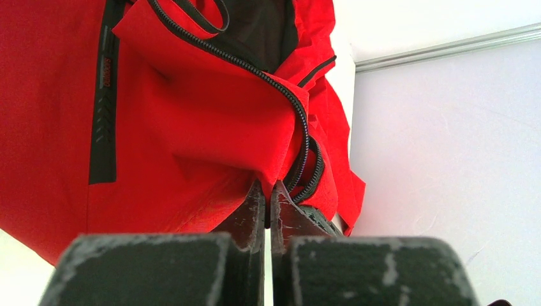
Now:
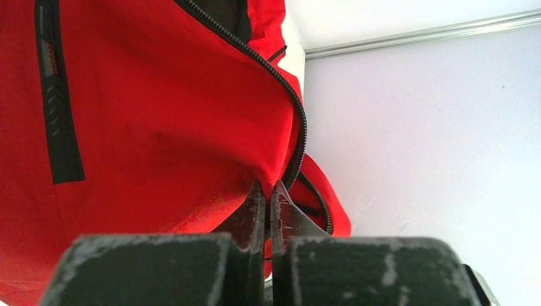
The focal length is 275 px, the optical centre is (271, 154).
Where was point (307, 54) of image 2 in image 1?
[358, 66]
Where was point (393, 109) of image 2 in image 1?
[457, 121]
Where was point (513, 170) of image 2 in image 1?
out of view
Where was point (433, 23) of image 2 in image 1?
[504, 26]
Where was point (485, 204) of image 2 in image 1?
out of view
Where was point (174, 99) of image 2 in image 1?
[208, 67]
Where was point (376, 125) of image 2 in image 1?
[435, 139]
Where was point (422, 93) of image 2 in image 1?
[492, 103]
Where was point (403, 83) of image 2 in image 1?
[468, 93]
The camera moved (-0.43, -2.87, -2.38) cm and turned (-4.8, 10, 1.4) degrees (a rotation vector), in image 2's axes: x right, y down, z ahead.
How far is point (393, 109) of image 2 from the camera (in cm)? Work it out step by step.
Same point in image 1: (457, 121)
Lens distortion: small
Corrected for the turn = (457, 121) rotated by (4.8, -10, -1.4) degrees = (395, 98)
Shift in y = 98 − 109 = -11 px
Pixels from centre = 98 − 154 = -56 px
Depth = (focal length × move down − pixels from centre × move ahead) ÷ shift = (275 × (-2.87) − (-56) × (-2.38)) ÷ (-11) = (-789.25 − 133.28) ÷ (-11) = -922.53 ÷ (-11) = 83.9 cm
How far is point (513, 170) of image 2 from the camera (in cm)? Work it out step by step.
Same point in image 1: out of view, so can't triangulate
Depth by eye ≈ 69.1 cm
